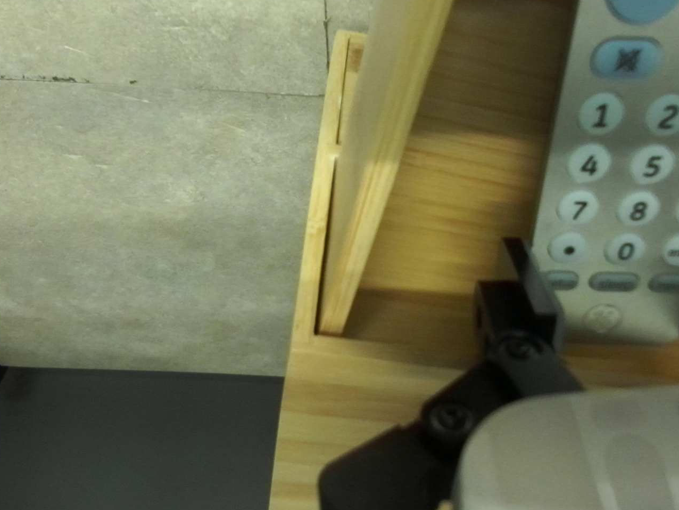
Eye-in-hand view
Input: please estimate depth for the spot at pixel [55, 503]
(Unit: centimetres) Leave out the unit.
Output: 49.7
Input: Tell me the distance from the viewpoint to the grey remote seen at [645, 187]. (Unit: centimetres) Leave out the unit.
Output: 13.1
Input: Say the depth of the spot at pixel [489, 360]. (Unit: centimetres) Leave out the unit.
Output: 11.2
